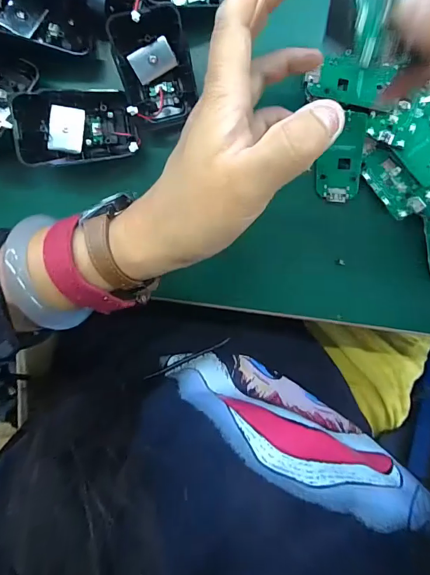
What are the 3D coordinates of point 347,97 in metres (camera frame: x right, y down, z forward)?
(0.093, -0.132, 0.234)

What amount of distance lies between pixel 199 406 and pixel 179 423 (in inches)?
0.95

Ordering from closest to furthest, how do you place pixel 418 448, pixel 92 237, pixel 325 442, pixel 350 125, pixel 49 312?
pixel 92 237, pixel 49 312, pixel 350 125, pixel 325 442, pixel 418 448

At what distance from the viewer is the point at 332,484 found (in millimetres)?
231

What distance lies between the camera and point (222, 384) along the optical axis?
0.28 metres

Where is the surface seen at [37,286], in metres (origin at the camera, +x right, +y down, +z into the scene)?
(-0.093, -0.004, 0.209)

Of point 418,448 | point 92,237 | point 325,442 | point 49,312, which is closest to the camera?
point 92,237

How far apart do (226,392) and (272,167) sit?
0.18 metres

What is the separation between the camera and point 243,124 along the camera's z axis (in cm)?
15.6

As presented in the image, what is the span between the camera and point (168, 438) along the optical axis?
20.8 cm

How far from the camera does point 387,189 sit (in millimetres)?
252

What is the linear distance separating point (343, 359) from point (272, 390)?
171 millimetres

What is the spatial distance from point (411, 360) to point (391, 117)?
323mm

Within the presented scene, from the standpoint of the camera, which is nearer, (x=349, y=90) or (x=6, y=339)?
(x=6, y=339)

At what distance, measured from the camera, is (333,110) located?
138 millimetres

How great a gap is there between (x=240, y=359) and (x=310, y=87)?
21.0 centimetres

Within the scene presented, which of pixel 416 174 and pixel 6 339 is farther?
pixel 416 174

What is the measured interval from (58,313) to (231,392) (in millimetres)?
128

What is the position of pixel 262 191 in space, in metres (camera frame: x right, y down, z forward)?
(0.020, -0.040, 0.147)

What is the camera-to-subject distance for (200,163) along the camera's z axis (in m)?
0.15

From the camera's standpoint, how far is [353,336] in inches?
17.42

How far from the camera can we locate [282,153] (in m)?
0.14

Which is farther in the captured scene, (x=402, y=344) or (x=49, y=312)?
(x=402, y=344)
